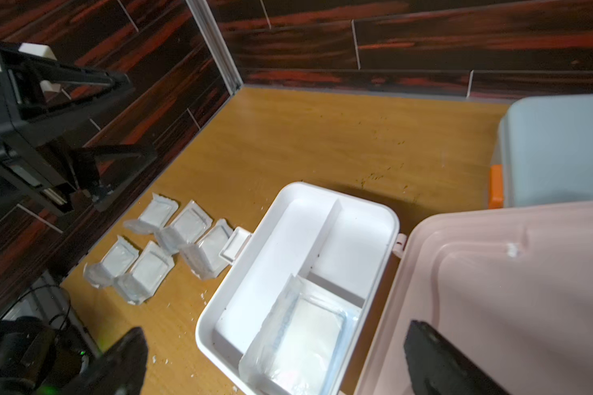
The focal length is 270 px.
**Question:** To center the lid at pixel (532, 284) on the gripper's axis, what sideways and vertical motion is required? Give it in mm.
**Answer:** right 186 mm, then down 59 mm

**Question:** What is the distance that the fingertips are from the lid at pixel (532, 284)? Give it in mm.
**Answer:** 212 mm

